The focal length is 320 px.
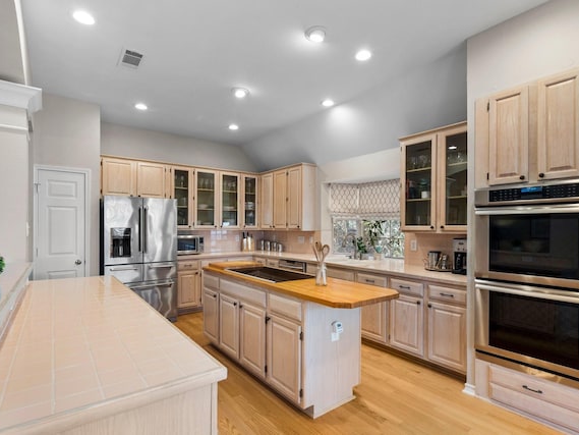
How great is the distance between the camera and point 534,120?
2241 mm

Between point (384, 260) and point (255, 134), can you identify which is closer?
point (384, 260)

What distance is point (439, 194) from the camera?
3269 millimetres

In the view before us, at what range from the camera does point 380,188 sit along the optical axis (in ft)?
15.3

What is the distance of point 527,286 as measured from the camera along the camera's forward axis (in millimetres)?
2261

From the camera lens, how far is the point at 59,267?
3.98 m

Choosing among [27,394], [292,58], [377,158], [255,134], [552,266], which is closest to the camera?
[27,394]

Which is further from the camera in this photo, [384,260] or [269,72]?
[384,260]

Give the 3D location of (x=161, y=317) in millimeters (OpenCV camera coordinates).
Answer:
(-663, 516, 1666)

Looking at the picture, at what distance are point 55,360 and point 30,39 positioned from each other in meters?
2.81

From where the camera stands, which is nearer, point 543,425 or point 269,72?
point 543,425

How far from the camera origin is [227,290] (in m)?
3.22

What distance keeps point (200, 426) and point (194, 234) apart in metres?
4.73

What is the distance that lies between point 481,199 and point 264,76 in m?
2.37

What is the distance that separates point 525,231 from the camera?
90.0 inches

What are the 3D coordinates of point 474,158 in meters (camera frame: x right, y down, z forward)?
(1.50, -0.48, 2.58)

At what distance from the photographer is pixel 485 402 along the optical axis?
2.47 meters

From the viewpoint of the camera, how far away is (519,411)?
2307 millimetres

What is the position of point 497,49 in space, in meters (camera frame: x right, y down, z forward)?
(1.60, -1.30, 2.45)

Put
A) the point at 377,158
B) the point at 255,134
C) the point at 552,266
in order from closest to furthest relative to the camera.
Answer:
the point at 552,266, the point at 377,158, the point at 255,134

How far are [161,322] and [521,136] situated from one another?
2656 mm

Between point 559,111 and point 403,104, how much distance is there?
1584 mm

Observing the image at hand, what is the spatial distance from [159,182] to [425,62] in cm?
394
